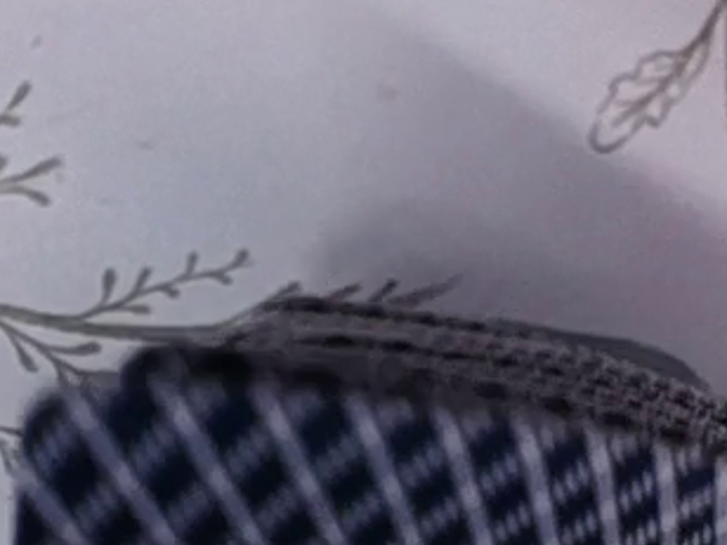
Between the spot at pixel (119, 355) and the spot at pixel (477, 312), what's the distance? Use centimeters. Leave out the unit.
2.9
how far away is the spot at pixel (706, 390) from the camera in this shot
Use centimeters. Leave out the unit.
6.5
Compute the depth of the spot at pixel (53, 93) in camera coordinates. Use centimeters. Leave out the unit.
5.6
Along the viewing direction, how far away is the spot at pixel (38, 317)? Use centimeters. Leave out the unit.
6.2
How much distance separates the camera from the spot at pixel (119, 355)? Use centimeters. Leave out the unit.
6.3
What's the z-distance of the spot at pixel (617, 156) from the camera? Use centimeters. Leave out the unit.
5.8
distance from camera to the spot at pixel (477, 312)? Use centimeters. Leave out the unit.
6.3
